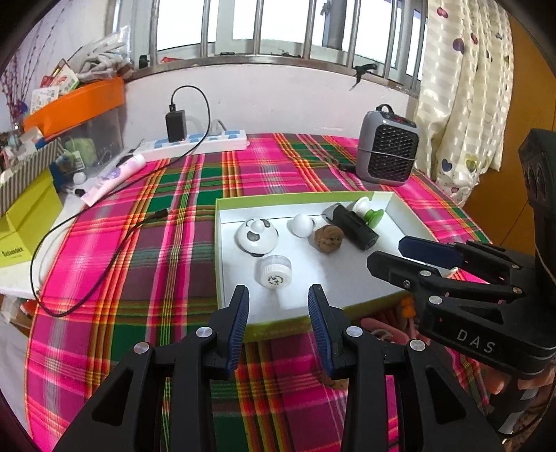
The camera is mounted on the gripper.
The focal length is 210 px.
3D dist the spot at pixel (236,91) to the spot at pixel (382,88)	46 cm
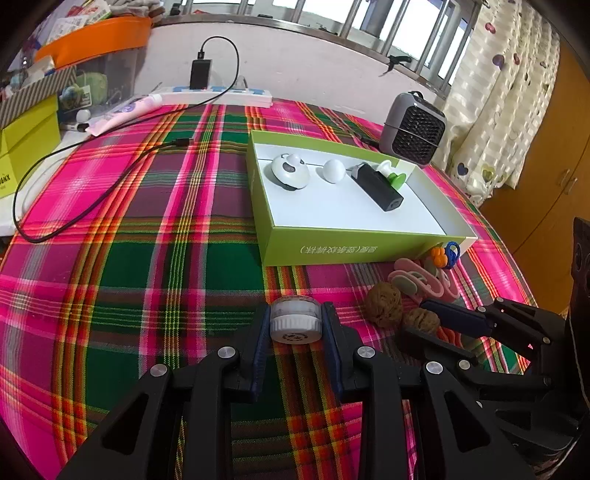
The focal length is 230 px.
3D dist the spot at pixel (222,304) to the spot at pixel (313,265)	7 cm
